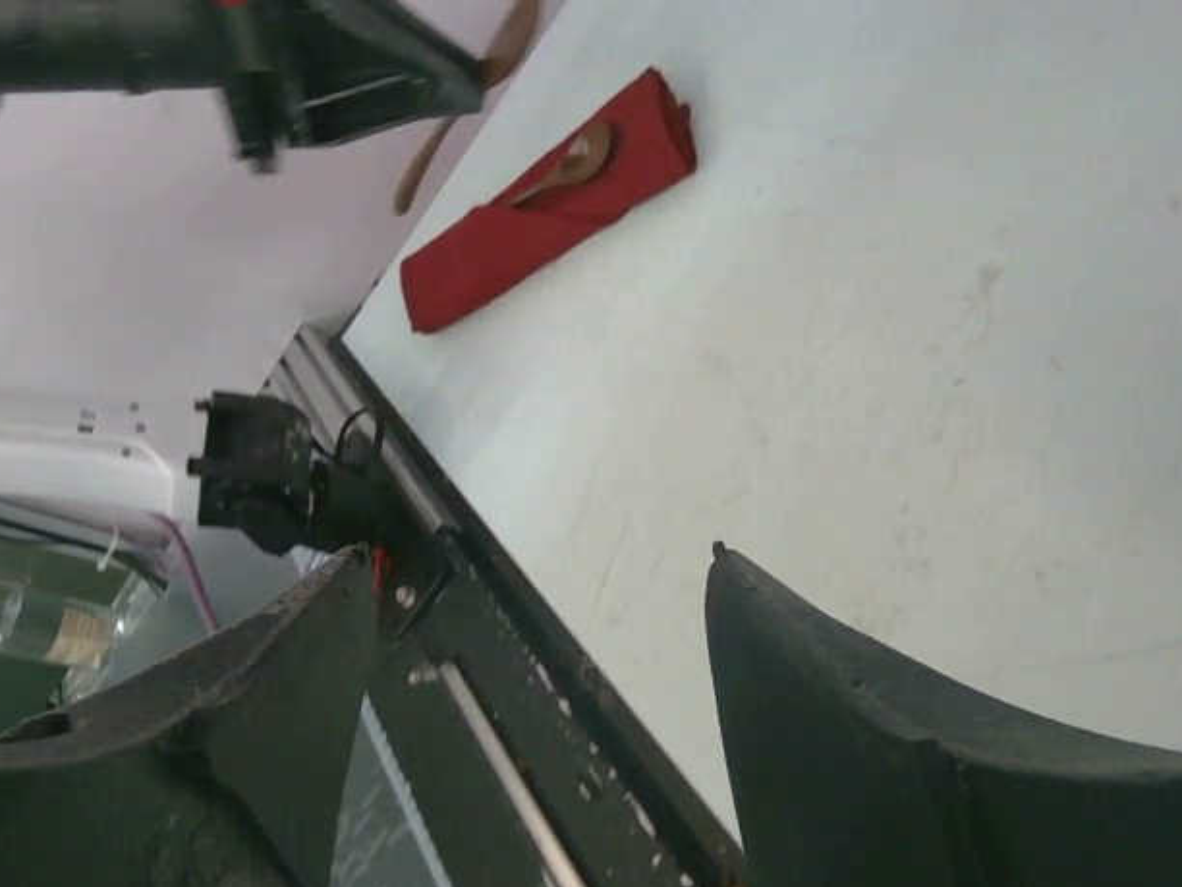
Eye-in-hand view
Estimate how far from the lens the spoon near (584,163) is.
About 22.5 in
Estimate how far from the lens the dark red napkin is.
About 24.3 in
What length does the dark red napkin have?
About 10.2 in
